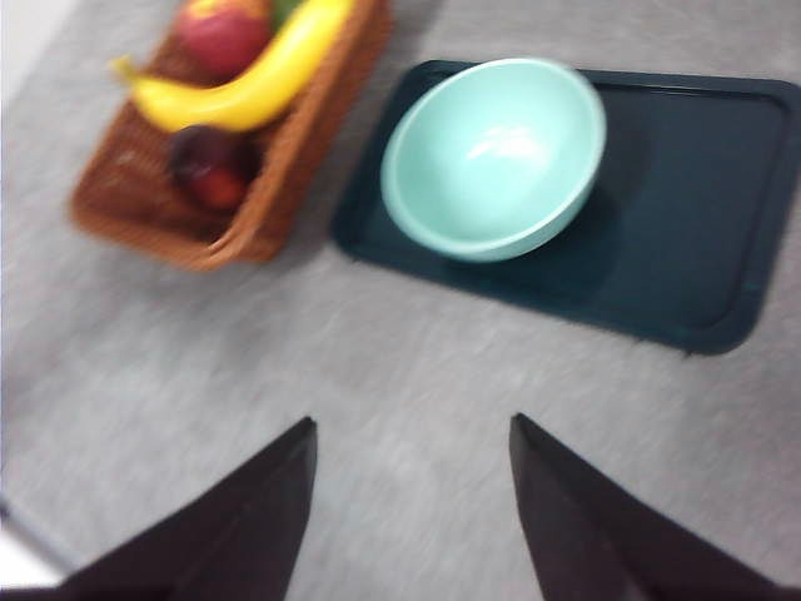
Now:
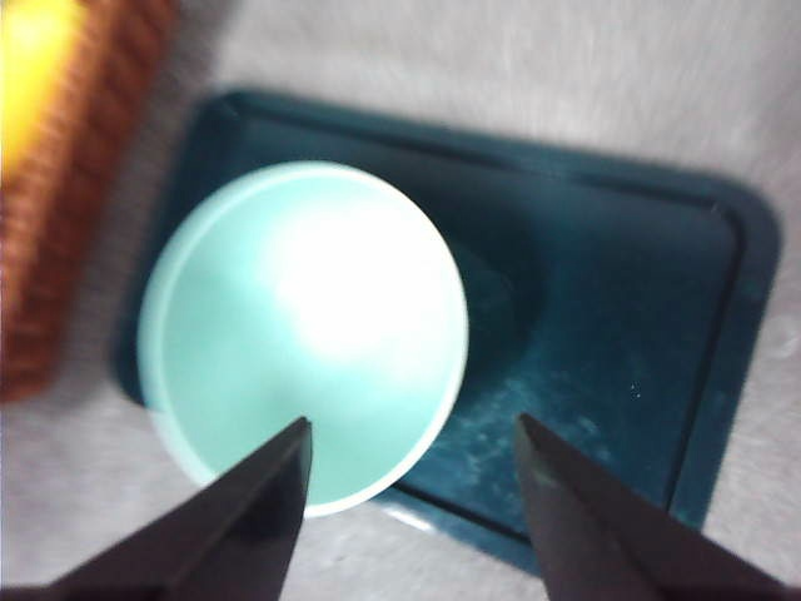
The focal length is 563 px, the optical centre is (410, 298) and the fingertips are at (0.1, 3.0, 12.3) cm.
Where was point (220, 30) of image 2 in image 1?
[422, 33]
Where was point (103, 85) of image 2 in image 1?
[354, 51]
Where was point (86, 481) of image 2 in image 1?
[299, 314]
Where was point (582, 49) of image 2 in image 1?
[675, 22]
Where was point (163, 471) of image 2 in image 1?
[359, 301]
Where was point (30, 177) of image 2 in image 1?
[311, 88]
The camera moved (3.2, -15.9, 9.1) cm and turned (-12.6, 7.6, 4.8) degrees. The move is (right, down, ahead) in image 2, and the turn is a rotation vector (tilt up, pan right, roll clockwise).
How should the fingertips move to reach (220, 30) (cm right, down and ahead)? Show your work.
Match in image 1: (422, 33)
Lens distortion: small
With the camera's turn undone = (422, 33) rotated by (12.6, -7.6, -4.8) degrees = (312, -139)
Disparity in y = -139 - 30 = -169 px
Pixels from centre = -139 - 298 = -437 px
Depth = (focal length * move down - pixels from centre * move ahead) / disparity = (563 * (-15.9) - (-437) * 9.1) / (-169) = (-8951.7 - (-3976.7)) / (-169) = -4975 / (-169) = 29.4 cm
Right of the camera ≈ -9.8 cm
Down from the camera ≈ -13.9 cm
Offset = (right, down, depth) - fingertips = (-9.8, -13.9, 29.4) - (0.1, 3.0, 12.3) = (-9.9, -16.9, 17.1) cm
If I closed now, would that point be between the fingertips? no
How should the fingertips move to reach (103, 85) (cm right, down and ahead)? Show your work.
Match in image 1: (354, 51)
Lens distortion: small
With the camera's turn undone = (354, 51) rotated by (12.6, -7.6, -4.8) degrees = (234, -115)
Disparity in y = -115 - 85 = -200 px
Pixels from centre = -115 - 298 = -413 px
Depth = (focal length * move down - pixels from centre * move ahead) / disparity = (563 * (-15.9) - (-413) * 9.1) / (-200) = (-8951.7 - (-3758.3)) / (-200) = -5193.4 / (-200) = 26.0 cm
Right of the camera ≈ -14.1 cm
Down from the camera ≈ -9.7 cm
Offset = (right, down, depth) - fingertips = (-14.1, -9.7, 26.0) - (0.1, 3.0, 12.3) = (-14.2, -12.7, 13.7) cm
If I closed now, would that point be between the fingertips? no
